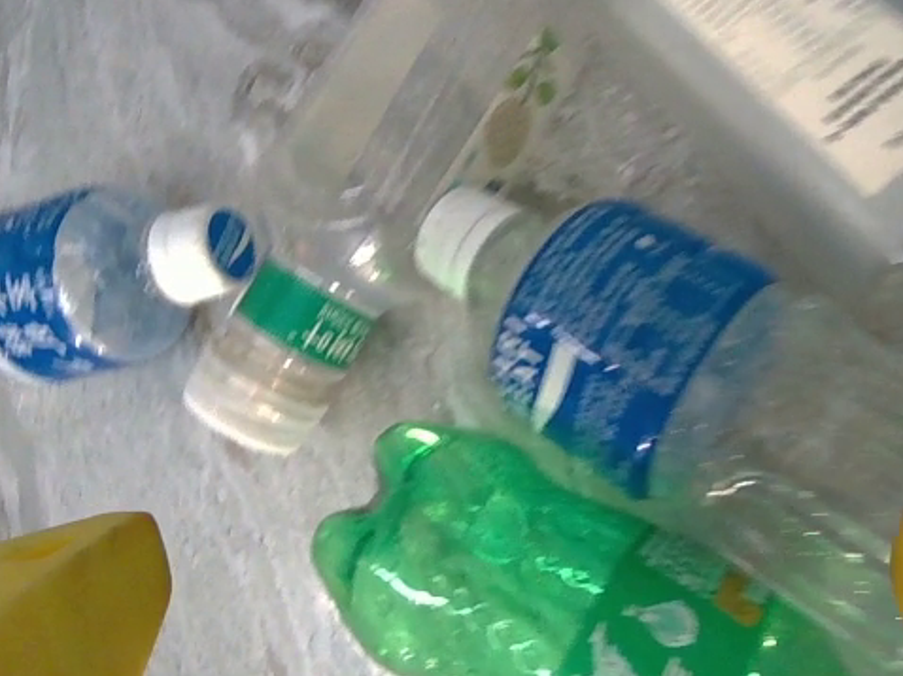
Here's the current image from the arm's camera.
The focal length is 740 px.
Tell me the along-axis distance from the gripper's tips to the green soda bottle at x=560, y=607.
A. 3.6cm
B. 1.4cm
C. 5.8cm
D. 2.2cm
A
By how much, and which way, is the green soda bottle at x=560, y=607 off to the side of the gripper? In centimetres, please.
right by 0.6cm
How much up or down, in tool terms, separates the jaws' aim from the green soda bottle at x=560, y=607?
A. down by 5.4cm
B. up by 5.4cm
A
